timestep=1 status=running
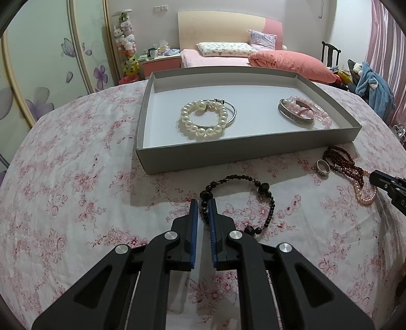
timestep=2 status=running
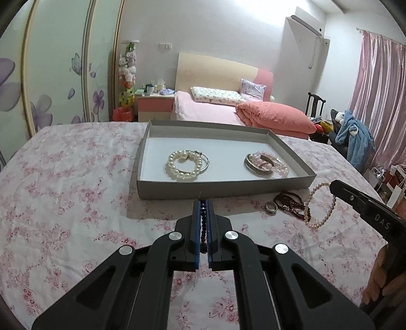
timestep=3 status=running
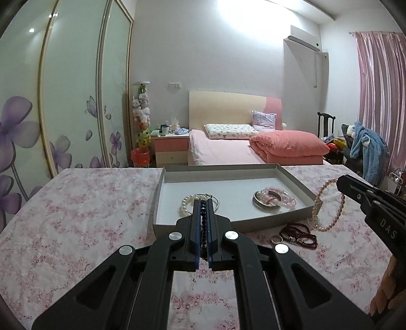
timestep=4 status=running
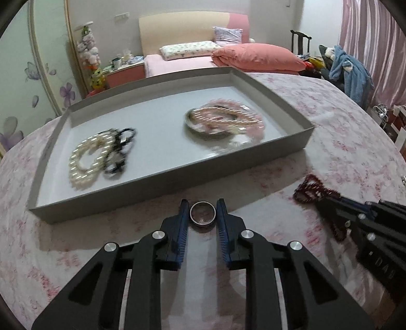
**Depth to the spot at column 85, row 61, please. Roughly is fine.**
1192mm

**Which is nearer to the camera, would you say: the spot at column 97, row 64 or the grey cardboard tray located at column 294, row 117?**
The grey cardboard tray located at column 294, row 117

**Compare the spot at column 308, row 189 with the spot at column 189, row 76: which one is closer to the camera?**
The spot at column 308, row 189

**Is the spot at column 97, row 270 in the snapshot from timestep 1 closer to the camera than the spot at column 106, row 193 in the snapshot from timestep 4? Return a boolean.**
True

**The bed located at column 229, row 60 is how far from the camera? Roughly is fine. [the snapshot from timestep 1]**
1347mm

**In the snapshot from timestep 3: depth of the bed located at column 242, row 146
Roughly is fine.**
1731mm

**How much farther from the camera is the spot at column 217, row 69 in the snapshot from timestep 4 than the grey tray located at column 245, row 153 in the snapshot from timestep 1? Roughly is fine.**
114mm

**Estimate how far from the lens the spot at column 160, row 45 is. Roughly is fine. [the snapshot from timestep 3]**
1781mm

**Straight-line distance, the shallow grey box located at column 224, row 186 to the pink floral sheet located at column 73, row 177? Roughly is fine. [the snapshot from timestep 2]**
249mm

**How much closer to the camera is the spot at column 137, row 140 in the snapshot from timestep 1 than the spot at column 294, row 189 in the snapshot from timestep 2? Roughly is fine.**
139mm

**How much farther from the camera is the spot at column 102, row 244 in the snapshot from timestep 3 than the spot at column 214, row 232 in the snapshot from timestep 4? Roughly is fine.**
81mm

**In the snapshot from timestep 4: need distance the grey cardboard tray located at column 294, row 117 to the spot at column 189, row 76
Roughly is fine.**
190mm

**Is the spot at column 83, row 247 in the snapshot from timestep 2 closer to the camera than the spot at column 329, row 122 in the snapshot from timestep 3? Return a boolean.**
True

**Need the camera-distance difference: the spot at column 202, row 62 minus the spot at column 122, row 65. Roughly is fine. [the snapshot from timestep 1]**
-266mm

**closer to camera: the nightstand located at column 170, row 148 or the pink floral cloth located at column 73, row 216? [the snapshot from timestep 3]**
The pink floral cloth

